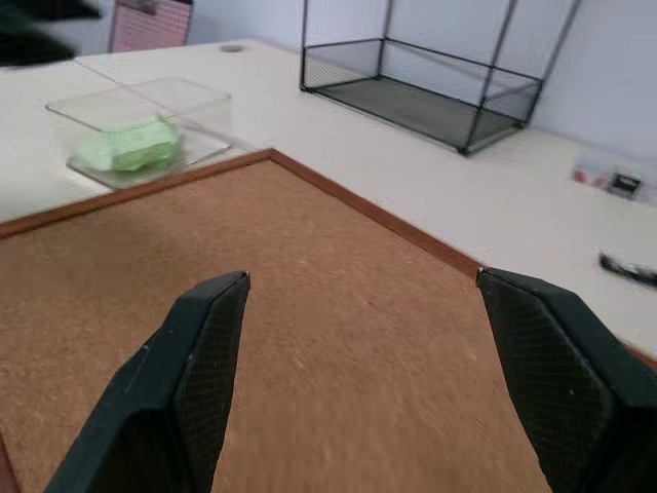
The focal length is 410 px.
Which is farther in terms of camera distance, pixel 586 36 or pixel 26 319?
pixel 586 36

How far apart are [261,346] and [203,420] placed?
0.466 ft

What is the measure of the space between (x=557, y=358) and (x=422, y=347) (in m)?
0.154

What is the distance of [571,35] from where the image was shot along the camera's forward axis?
17.94 inches

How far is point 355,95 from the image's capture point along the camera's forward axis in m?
0.574

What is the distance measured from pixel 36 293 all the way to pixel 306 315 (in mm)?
151

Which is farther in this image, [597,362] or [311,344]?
[311,344]

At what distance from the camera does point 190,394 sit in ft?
0.203

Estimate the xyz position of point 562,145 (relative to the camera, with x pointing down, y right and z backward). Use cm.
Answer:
(-12.5, 28.9, -48.6)

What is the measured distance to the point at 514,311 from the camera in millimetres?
83

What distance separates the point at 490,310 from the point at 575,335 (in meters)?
0.030

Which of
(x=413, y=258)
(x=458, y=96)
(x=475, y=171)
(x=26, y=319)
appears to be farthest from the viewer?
(x=458, y=96)

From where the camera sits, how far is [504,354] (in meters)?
0.090

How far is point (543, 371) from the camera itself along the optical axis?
7.3 cm

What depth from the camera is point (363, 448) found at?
17.0 centimetres

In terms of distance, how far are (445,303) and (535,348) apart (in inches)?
6.89

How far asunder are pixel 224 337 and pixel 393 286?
18.6 centimetres

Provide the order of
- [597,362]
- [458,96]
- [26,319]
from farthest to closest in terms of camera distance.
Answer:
1. [458,96]
2. [26,319]
3. [597,362]

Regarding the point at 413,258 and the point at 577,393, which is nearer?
the point at 577,393

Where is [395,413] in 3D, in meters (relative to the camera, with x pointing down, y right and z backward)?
(0.076, 0.033, -0.184)

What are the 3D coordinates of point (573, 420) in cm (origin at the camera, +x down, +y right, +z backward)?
(2.8, 4.0, -6.4)

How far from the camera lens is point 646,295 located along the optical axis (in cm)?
27.6

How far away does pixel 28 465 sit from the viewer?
0.496 ft
